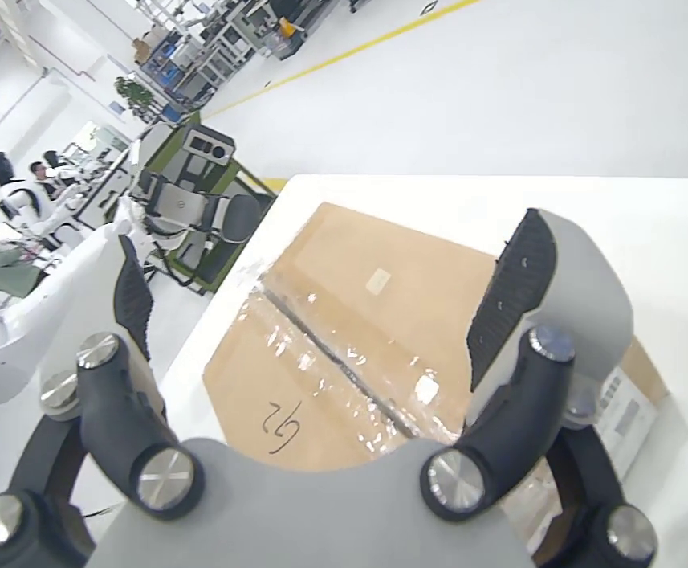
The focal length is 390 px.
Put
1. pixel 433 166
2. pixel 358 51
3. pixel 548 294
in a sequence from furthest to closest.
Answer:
pixel 358 51 → pixel 433 166 → pixel 548 294

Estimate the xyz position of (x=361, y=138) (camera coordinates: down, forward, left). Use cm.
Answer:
(-85.0, 216.7, -9.7)

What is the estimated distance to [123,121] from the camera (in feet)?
18.223

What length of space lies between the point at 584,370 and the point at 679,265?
1.096 feet

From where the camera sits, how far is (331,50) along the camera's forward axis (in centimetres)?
341.1

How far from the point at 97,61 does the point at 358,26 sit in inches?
182.36

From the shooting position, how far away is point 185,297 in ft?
9.000

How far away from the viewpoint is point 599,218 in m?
0.375

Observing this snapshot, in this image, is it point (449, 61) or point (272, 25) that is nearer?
point (449, 61)

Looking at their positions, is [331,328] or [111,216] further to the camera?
[111,216]

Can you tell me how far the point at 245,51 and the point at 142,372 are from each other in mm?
6247

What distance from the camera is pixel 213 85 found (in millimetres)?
5362

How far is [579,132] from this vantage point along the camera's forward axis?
1.201 meters

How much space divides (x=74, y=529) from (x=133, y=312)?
4.8 centimetres

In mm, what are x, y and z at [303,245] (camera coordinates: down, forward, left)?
(-41, 415, 45)

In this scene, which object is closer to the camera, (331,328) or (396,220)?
(331,328)

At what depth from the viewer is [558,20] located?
59.80 inches

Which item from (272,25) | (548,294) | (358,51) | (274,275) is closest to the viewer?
(548,294)

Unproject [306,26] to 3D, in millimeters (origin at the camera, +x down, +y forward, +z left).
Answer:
(-3264, 4375, 494)

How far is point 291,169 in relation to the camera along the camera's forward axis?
2.584 metres

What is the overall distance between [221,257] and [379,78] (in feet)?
5.204

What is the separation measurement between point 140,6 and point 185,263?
5539mm

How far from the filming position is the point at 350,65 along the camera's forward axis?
2914 mm
